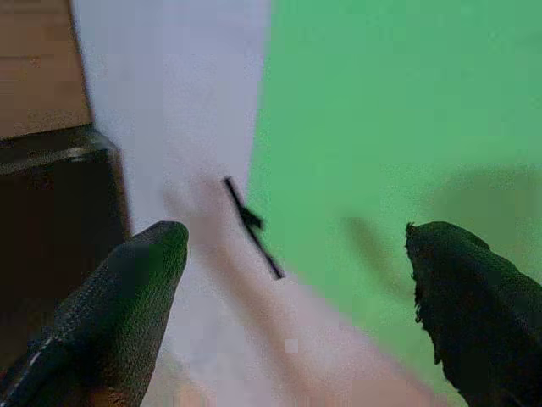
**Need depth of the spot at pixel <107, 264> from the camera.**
about 71 millimetres

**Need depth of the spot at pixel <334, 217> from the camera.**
about 285 millimetres

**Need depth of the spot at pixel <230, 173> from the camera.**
about 379 millimetres

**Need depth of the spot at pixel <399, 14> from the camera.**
about 195 millimetres

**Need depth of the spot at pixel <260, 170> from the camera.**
about 343 millimetres

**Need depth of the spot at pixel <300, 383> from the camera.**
about 428 millimetres

